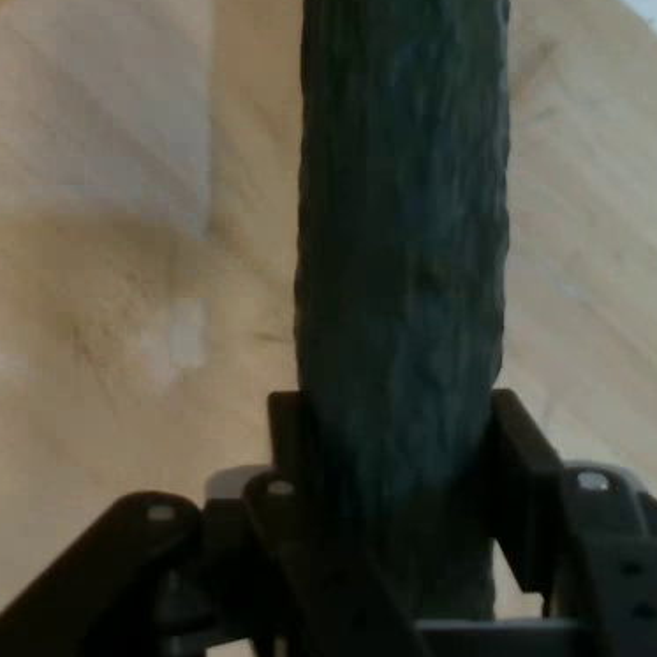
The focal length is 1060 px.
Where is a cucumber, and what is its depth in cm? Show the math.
Position in the image: (406, 9)
Edge pixels: (299, 229), (507, 233)
Span in the image = √((507 − 299)² + (233 − 229)²) = 208 px
Actual span ≈ 3.1 cm
Distance = focal length × actual span ÷ span in the image = 1060 × 3.1 ÷ 208 = 15.8 cm
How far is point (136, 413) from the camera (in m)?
0.263
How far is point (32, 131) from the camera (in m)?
0.267
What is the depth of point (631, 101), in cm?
27.8
